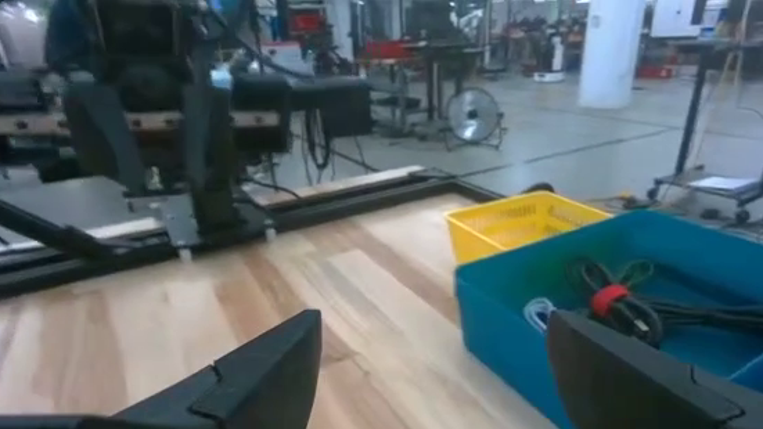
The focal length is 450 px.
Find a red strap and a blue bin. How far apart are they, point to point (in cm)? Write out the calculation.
Red strap: pixel (611, 292), depth ~ 37.1 cm
Blue bin: pixel (722, 269), depth ~ 40.7 cm
Difference across the image ~ 12.1 cm
Depth difference = 40.7 - 37.1 = 3.6 cm
Straight-line distance = sqrt(difference across the image**2 + depth difference**2) = sqrt(12.1**2 + 3.6**2) = 12.6 cm
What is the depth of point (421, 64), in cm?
465.3
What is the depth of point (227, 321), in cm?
42.4
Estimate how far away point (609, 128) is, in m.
4.55
